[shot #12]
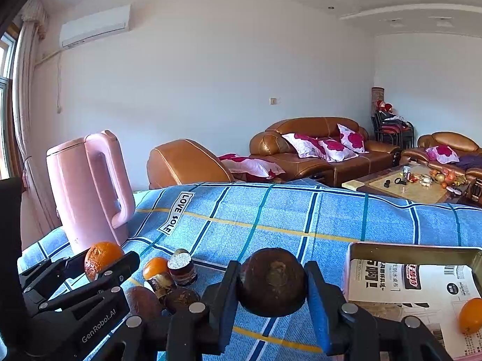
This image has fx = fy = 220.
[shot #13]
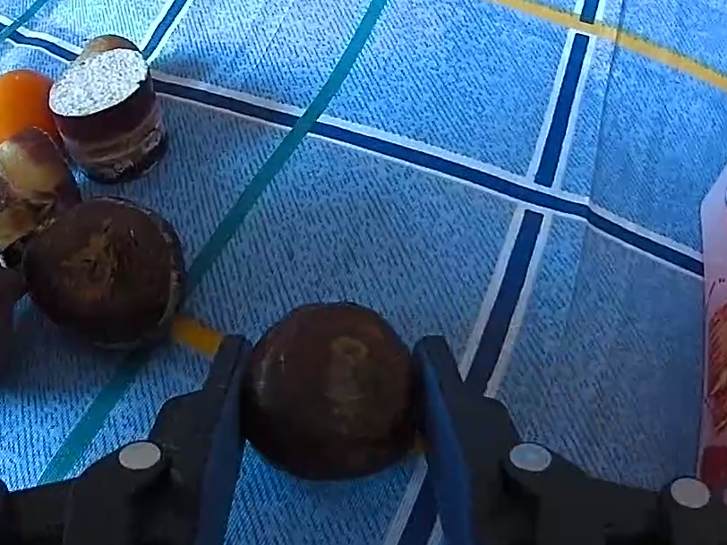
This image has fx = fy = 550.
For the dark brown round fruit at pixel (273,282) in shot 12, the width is 32 mm.
